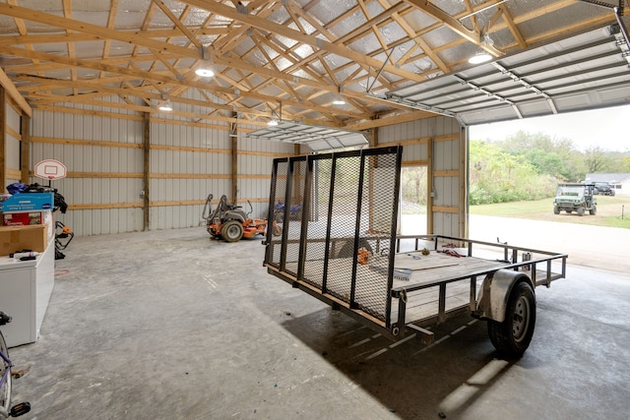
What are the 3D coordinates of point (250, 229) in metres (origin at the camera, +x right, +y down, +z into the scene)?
(-2.11, 0.65, 10.21)

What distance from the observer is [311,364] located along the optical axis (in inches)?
119

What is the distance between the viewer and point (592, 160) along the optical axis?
17.9 m

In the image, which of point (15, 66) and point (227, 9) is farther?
point (15, 66)

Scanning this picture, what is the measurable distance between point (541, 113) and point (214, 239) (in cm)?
962

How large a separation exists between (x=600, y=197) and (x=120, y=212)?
23.4 m

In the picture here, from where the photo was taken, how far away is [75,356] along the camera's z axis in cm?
316

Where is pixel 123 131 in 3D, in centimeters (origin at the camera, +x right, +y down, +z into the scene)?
(-713, -293, 1160)

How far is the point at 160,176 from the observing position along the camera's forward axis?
12.3m

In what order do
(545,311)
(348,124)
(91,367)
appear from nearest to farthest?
1. (91,367)
2. (545,311)
3. (348,124)

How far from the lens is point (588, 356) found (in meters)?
3.21

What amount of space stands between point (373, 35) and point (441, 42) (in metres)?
1.54

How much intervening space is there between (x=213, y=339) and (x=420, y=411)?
2283 mm

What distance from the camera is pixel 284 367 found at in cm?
298

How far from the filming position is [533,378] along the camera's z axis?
282 cm

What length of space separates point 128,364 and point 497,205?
78.2 ft

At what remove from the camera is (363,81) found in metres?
9.42

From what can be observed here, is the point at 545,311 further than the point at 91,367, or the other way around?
the point at 545,311

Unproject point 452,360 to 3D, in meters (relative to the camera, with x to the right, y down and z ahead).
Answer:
(1.37, 1.51, 3.12)

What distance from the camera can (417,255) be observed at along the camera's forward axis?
5.04 meters

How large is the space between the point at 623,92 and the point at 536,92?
1419 millimetres

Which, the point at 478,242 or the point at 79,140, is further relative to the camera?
the point at 79,140

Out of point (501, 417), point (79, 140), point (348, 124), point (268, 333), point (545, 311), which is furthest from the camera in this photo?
point (348, 124)
